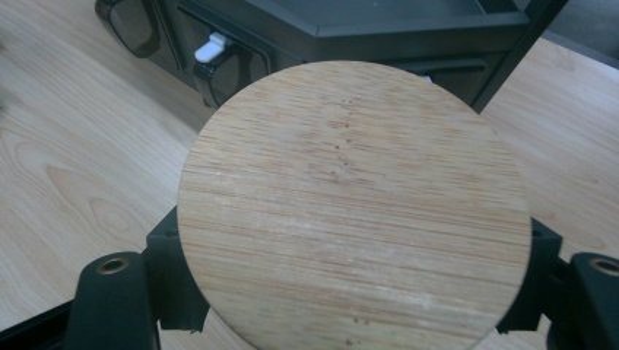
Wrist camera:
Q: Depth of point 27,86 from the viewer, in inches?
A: 12.1 in
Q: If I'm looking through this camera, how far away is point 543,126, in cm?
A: 31.1 cm
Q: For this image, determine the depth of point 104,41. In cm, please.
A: 34.4 cm
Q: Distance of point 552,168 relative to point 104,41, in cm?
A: 47.1 cm
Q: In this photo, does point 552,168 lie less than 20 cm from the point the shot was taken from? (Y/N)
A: N
